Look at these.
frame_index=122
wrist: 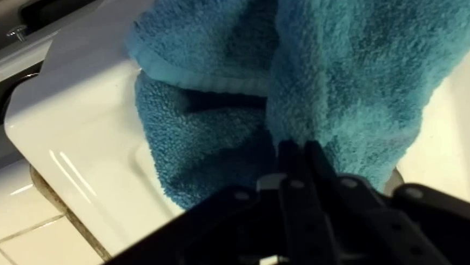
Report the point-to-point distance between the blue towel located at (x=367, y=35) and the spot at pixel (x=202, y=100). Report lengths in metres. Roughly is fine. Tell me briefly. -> About 0.07 m, straight-line.
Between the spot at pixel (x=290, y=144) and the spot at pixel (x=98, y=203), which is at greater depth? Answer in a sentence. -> The spot at pixel (x=98, y=203) is the farther one.
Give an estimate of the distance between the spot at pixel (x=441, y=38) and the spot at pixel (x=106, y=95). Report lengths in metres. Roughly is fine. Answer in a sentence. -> The distance is about 0.17 m.
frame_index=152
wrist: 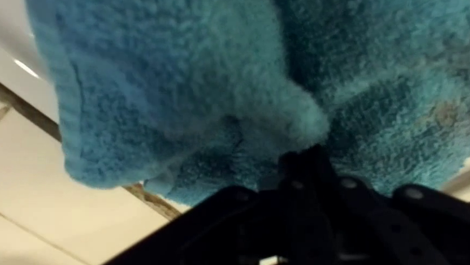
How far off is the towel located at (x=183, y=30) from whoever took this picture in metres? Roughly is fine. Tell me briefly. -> Approximately 0.11 m.
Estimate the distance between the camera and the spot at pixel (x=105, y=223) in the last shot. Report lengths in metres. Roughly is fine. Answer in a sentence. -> The spot at pixel (x=105, y=223) in the last shot sits about 0.20 m away.
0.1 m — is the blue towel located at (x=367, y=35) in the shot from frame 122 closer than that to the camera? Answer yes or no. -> No
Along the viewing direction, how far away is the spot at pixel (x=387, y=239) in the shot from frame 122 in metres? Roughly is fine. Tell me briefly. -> 0.09 m or so.
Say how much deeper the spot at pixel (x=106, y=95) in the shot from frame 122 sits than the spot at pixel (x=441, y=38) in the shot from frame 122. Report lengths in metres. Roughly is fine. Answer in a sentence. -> It's 0.07 m deeper.
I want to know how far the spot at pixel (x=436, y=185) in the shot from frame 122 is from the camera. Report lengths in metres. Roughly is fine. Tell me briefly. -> Somewhere near 0.31 m.
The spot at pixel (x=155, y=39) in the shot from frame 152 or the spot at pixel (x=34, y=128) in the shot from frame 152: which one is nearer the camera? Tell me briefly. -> The spot at pixel (x=155, y=39) in the shot from frame 152.
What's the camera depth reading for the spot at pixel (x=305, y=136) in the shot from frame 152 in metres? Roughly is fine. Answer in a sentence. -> The depth is 0.14 m.
